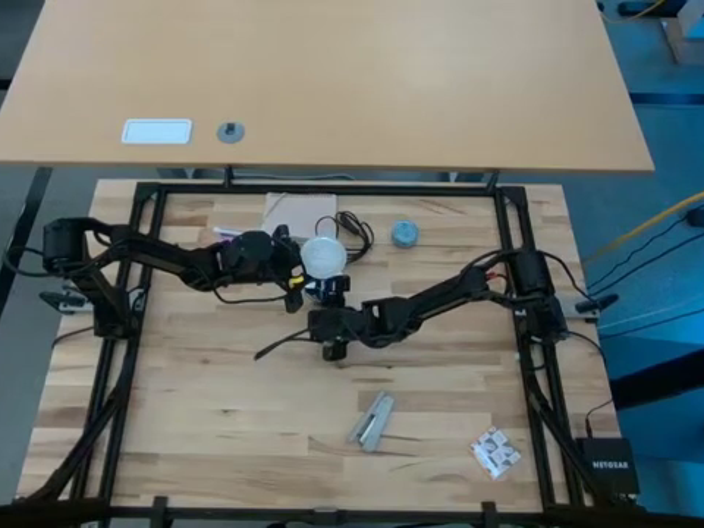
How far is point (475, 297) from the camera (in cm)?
72.0
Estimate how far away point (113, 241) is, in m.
0.724
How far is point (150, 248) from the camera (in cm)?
76.4
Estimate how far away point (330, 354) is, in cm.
98.0
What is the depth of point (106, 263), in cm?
72.7
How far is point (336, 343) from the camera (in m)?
0.993
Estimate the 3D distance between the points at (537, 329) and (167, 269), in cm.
70.5
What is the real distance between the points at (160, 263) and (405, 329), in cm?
43.8
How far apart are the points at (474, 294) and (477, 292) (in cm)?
0.5
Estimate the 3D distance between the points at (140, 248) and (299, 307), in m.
0.318
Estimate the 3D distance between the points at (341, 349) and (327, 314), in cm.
15.9
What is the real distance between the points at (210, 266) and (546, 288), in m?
0.572
